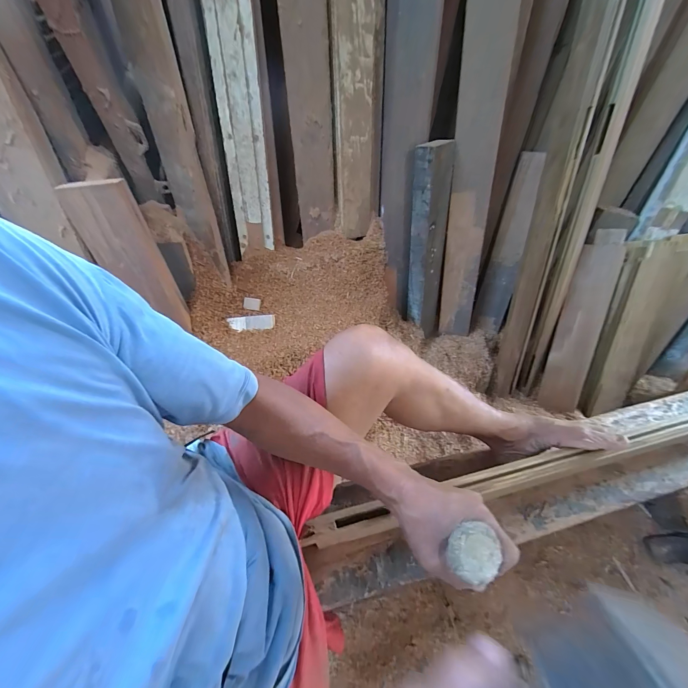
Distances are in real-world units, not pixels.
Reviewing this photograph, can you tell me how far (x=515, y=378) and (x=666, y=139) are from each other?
0.884 m

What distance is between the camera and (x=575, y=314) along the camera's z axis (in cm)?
107.8

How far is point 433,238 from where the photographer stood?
0.968 metres

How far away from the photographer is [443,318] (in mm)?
1198

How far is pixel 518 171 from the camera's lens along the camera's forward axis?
1.034 metres

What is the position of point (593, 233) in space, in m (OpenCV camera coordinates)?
(0.813, -0.359, 0.988)

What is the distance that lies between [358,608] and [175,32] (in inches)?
62.40

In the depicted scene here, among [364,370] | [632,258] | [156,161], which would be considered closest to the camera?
[364,370]

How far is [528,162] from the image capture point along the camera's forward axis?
38.91 inches

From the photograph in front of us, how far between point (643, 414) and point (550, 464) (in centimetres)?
38.9

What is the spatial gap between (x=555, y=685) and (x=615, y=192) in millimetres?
1378

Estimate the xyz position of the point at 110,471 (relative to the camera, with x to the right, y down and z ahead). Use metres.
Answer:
(-0.156, 0.085, 0.202)

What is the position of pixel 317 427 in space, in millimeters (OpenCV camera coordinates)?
(-32, 100, 361)

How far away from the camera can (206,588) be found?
0.265m

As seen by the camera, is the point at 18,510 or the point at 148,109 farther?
the point at 148,109

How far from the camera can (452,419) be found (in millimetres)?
537

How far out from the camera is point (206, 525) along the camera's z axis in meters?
0.288

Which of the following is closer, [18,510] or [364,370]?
[18,510]

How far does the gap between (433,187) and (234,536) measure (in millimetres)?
919

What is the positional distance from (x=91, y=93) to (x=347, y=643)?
1550mm

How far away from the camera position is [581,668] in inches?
4.87

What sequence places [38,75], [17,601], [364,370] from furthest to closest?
[38,75] > [364,370] > [17,601]
